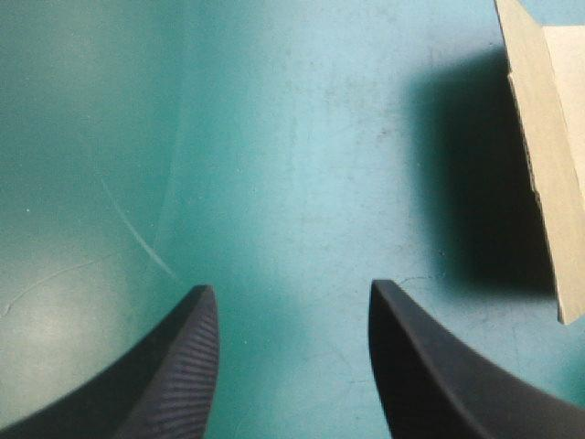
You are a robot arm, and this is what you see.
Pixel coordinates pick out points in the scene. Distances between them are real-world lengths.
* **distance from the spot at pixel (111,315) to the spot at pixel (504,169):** 25 centimeters
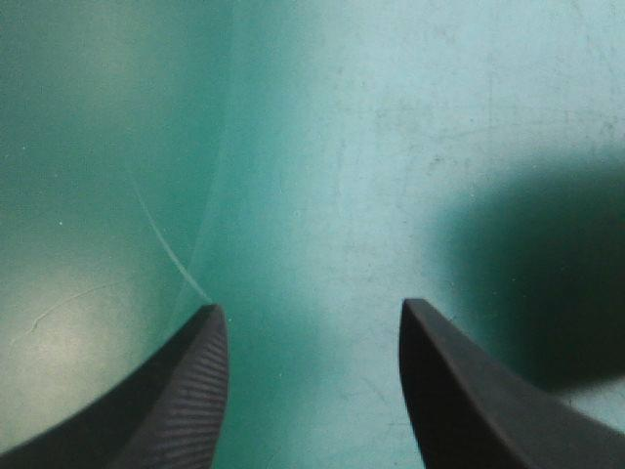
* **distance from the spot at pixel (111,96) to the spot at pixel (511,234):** 25 centimeters
